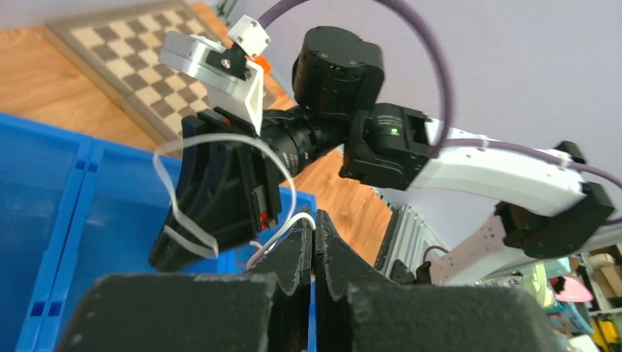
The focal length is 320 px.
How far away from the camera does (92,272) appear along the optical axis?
1.199 feet

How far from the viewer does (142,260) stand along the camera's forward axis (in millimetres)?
405

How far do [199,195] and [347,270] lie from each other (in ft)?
0.610

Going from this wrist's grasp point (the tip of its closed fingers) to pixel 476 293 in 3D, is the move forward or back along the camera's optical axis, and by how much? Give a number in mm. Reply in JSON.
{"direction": "back", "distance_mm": 116}

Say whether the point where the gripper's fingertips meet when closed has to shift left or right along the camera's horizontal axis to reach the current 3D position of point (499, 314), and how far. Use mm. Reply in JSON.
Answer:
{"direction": "right", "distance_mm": 20}

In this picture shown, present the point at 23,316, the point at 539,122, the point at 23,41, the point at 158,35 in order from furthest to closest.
the point at 539,122 → the point at 158,35 → the point at 23,41 → the point at 23,316

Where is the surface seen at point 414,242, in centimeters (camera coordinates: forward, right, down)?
(85.4, 26.2, 17.1)

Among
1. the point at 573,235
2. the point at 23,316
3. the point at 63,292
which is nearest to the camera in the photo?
the point at 63,292

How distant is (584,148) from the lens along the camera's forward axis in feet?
2.207

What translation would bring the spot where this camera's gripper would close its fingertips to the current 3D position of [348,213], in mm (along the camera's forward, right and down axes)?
(582, 73, 61)

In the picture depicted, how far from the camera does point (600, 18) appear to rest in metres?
0.557

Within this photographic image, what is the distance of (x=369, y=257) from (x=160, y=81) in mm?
541

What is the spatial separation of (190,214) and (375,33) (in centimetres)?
63.9

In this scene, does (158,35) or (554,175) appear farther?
(158,35)

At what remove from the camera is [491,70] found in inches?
26.18

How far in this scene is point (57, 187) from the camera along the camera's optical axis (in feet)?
1.226

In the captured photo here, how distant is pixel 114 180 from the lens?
38.1 cm

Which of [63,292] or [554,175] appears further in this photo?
[554,175]

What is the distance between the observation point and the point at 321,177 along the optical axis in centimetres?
72.9

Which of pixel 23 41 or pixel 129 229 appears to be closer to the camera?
pixel 129 229

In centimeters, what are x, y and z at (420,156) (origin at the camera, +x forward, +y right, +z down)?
(29.1, 9.5, -2.1)

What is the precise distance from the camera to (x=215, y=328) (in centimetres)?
3.1

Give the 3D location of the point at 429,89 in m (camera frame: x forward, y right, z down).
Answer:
(0.736, 0.262, -0.208)

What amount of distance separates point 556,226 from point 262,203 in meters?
0.333

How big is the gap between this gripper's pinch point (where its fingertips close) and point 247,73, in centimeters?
12.3

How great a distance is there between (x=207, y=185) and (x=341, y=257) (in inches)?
6.67

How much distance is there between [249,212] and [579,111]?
28.66 inches
